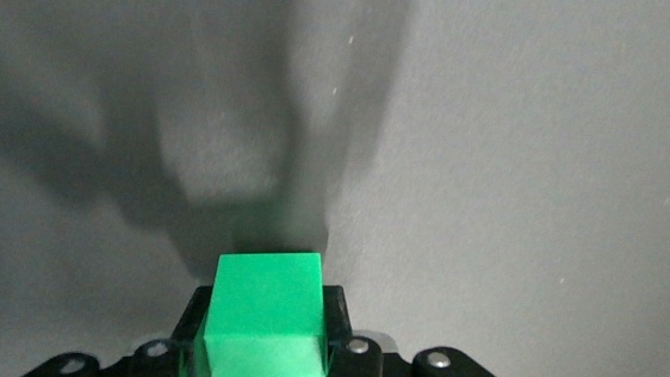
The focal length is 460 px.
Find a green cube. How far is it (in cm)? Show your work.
Pixel: (265, 328)
Edge pixels: (205, 332), (324, 329)
Span in pixels = sqrt((324 - 205)^2 + (332 - 329)^2) = 119 px
Real span ≈ 3.4 cm
Depth = focal length * real span / span in pixels = 460 * 3.4 / 119 = 13.1 cm
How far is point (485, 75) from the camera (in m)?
0.139
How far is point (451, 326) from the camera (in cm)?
19.5
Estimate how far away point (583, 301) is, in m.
0.194
